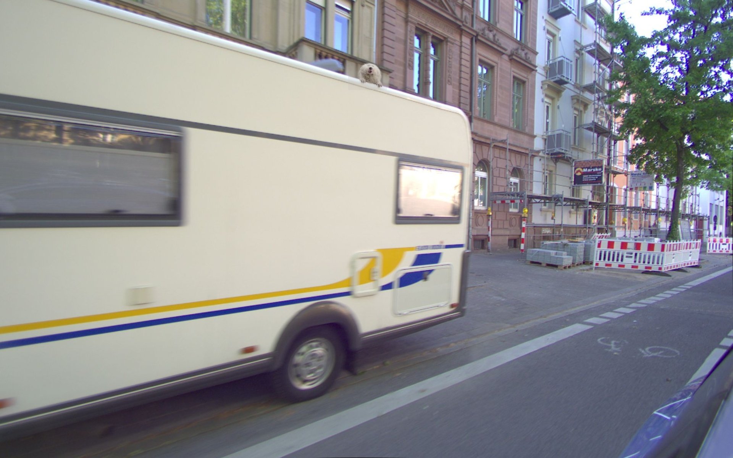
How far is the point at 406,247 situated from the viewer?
3847mm

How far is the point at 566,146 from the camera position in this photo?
18.1 metres

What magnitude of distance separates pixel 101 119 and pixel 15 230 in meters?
0.73

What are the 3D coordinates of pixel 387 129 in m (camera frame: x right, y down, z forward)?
(0.25, -0.87, 3.59)

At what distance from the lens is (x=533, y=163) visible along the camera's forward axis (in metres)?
17.8

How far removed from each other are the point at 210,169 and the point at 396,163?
1.76 meters

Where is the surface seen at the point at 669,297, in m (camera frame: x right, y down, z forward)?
(6.65, 1.53, 8.19)

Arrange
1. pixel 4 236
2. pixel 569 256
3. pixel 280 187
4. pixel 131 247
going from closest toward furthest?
1. pixel 4 236
2. pixel 131 247
3. pixel 280 187
4. pixel 569 256

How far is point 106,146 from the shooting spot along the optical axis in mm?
2257

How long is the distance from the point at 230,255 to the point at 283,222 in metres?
0.47

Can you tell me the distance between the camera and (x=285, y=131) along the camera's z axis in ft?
9.58

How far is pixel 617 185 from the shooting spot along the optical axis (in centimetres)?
2470

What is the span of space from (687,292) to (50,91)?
1187 cm

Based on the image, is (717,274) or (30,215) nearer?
(30,215)

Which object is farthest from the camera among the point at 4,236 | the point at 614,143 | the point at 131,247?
the point at 614,143

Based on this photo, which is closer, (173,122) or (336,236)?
(173,122)

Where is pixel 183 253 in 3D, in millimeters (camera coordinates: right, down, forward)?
(-1199, 189, 2551)

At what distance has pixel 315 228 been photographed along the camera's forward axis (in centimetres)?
319

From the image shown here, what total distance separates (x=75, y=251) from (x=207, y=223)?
76cm

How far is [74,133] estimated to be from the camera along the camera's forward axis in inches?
86.8

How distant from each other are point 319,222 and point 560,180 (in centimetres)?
1960

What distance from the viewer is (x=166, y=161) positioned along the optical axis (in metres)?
2.48

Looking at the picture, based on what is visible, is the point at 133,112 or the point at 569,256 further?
the point at 569,256
